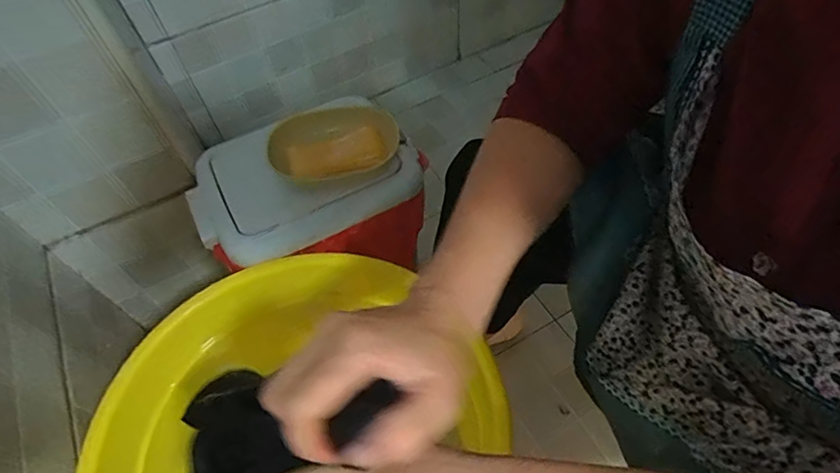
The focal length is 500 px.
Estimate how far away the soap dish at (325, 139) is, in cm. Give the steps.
Edges: (267, 152), (400, 134)
True span ≈ 15.7 cm
Span in pixels = √((400 − 267)² + (152 − 134)²) = 134 px
Depth = focal length × true span ÷ span in pixels = 500 × 15.7 ÷ 134 = 58.6 cm
